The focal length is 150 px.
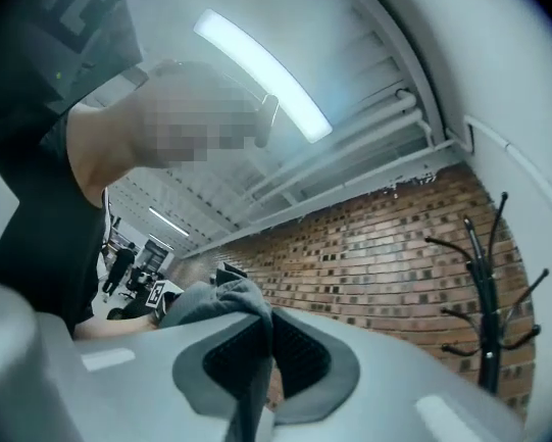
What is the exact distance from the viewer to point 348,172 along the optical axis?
153.6 centimetres

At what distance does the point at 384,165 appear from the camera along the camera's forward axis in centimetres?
99.6

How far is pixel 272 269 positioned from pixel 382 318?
3.195 feet

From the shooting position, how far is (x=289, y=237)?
1.54 m

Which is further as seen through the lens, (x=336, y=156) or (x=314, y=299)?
(x=336, y=156)

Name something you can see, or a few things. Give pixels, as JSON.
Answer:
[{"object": "rack", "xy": [485, 299]}, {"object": "grey cloth", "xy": [234, 295]}]

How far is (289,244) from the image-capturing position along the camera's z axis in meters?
1.46

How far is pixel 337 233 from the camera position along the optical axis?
112.8cm

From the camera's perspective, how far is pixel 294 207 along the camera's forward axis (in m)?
1.59

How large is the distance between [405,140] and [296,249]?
55.75 inches

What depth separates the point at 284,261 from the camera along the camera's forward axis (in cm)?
134.7

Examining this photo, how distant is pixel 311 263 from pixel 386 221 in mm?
602

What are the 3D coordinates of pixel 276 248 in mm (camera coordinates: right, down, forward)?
(1, 285, 1569)

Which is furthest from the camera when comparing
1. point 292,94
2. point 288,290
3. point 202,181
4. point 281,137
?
point 202,181

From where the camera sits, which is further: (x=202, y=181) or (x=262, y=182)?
(x=202, y=181)

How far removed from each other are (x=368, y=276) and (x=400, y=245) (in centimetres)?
25.3

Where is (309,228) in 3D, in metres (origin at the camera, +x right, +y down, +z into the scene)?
(0.312, 0.064, 1.405)

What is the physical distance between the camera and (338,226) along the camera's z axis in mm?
1173
